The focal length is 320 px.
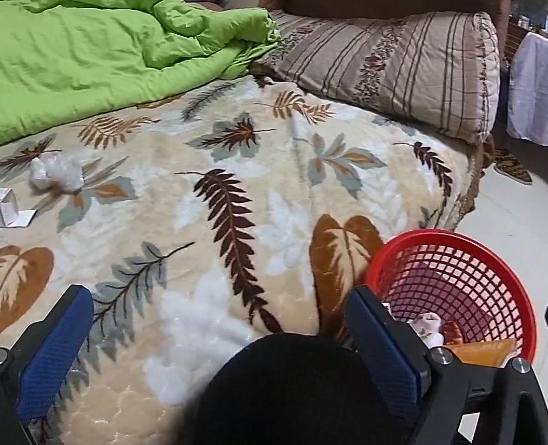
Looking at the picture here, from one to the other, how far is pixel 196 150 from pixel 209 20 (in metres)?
0.424

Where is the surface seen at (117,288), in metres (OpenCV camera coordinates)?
(-0.135, 0.061, 0.252)

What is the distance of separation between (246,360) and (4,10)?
0.959 meters

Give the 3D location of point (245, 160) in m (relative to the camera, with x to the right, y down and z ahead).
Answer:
(-0.038, -0.086, 0.436)

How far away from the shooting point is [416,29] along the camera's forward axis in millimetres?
598

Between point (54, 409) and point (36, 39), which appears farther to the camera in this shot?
point (36, 39)

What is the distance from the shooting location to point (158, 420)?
19.2 cm

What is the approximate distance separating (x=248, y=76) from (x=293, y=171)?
1.518ft

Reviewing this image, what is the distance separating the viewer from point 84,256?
0.897 ft

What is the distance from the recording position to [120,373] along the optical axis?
20.2 cm

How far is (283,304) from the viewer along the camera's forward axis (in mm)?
278

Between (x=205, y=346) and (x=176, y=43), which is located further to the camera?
(x=176, y=43)

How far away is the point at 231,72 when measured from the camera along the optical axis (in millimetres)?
730

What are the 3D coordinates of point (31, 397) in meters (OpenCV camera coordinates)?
(-0.058, 0.046, 0.054)

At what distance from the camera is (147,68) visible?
2.198 feet

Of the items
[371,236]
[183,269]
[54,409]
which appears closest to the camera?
[54,409]

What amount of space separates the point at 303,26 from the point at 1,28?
817 mm

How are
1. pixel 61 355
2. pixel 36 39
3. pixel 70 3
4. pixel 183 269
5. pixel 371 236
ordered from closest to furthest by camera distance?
pixel 61 355 < pixel 183 269 < pixel 371 236 < pixel 36 39 < pixel 70 3

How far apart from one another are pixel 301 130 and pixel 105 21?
57.8 centimetres

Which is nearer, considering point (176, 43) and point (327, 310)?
point (327, 310)

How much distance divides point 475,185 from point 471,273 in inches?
15.48

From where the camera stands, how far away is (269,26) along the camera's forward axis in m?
0.702

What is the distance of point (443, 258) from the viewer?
1.150 feet
